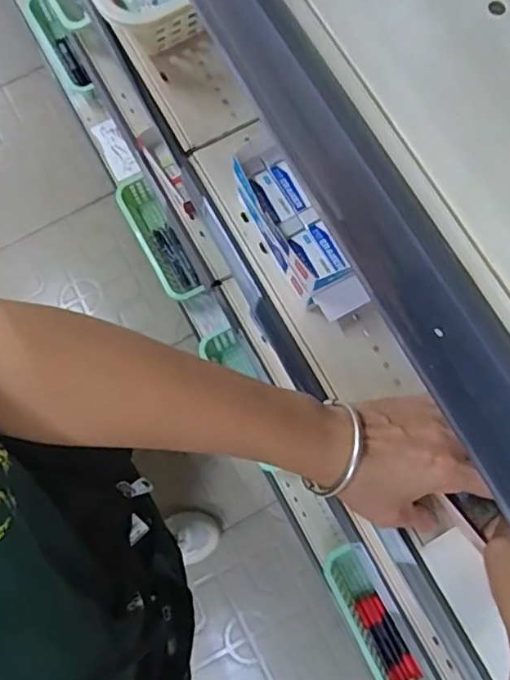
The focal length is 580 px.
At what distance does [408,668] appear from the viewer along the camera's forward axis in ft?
3.246

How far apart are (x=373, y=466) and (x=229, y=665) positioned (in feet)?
3.213

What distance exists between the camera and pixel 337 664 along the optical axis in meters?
1.176

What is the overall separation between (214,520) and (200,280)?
1.581ft

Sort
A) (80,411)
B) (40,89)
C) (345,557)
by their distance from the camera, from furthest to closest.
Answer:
(40,89)
(345,557)
(80,411)

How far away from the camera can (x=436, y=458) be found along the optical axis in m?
0.355

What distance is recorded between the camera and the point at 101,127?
1.312 m

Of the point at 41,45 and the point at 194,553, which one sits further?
the point at 41,45

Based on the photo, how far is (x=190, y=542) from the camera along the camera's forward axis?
3.751ft

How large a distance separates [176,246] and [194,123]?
2.253 ft

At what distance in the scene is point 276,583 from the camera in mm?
1276

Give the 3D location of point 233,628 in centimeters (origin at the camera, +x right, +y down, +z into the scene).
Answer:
(-4.3, 57.4, 117.1)

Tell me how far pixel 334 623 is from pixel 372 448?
1.029 metres

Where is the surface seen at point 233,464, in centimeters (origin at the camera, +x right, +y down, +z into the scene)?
(-4.3, 24.5, 115.6)

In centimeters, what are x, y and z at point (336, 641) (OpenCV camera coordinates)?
(16.6, 61.8, 120.9)

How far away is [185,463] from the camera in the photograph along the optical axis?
3.748 feet

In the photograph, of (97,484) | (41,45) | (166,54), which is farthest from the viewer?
(41,45)

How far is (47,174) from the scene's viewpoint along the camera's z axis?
5.357ft

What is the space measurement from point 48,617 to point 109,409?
0.098 metres

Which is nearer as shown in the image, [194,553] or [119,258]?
[194,553]

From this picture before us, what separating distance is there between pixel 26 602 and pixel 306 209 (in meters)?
0.307

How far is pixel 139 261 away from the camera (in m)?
1.465

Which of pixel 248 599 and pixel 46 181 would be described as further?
pixel 46 181
